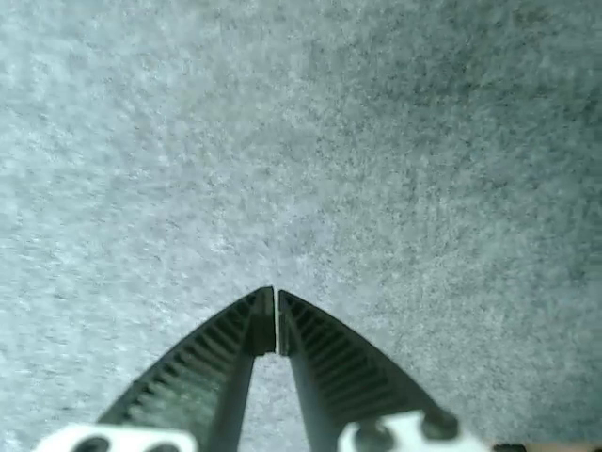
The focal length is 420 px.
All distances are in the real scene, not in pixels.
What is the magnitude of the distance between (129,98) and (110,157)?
0.035 m

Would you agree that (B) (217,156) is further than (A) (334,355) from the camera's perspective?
Yes

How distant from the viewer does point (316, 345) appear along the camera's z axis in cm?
10.7

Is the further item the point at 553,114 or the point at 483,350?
the point at 483,350

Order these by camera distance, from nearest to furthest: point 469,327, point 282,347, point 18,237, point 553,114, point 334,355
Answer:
point 334,355
point 282,347
point 553,114
point 469,327
point 18,237

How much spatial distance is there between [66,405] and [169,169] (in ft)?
0.590

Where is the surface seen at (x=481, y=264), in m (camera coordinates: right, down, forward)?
(0.098, 0.020, 0.230)

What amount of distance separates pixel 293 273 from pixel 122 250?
104 millimetres

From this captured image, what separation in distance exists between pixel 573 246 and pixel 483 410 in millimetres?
105

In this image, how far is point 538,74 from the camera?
0.205 m

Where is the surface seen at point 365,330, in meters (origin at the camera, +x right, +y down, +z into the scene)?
(0.038, 0.059, 0.247)

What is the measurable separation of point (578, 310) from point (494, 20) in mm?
156

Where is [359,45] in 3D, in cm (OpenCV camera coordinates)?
(3.0, -9.1, 21.3)

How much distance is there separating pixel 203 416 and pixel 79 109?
218 millimetres

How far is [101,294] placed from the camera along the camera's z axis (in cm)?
26.4

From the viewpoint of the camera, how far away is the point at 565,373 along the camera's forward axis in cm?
23.7

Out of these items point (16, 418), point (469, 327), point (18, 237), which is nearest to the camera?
point (469, 327)

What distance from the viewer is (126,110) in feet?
0.777

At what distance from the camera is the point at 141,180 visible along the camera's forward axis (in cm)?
24.5

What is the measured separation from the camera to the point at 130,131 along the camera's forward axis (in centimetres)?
23.9

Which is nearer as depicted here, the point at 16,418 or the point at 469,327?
the point at 469,327

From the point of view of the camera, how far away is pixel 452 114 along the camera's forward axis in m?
0.214

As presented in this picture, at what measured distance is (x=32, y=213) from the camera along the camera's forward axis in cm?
25.8
